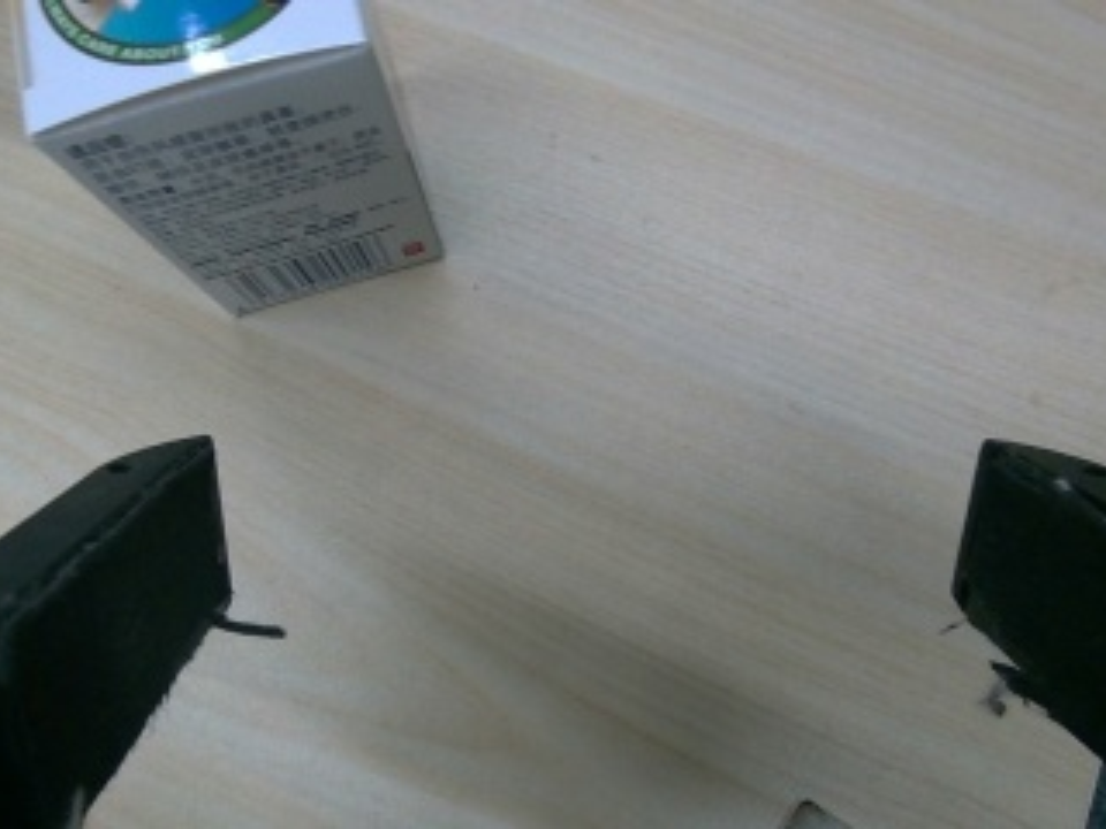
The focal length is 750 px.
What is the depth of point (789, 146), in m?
0.158
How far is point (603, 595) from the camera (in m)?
0.140
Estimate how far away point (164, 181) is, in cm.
10.8
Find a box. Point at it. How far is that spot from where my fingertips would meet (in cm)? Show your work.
Where the fingertips would meet: pixel (580, 457), depth ≈ 11.2 cm
Box: pixel (209, 105), depth ≈ 9.7 cm
Forward = object depth − fingertip depth = 9.7 − 11.2 = -1.5 cm
Right of the fingertips ≈ -4.9 cm
Down from the fingertips ≈ -4.7 cm
Total distance = √(forward² + right² + down²) = √((-1.5)² + (-4.9)² + (-4.7)²) = 7.0 cm
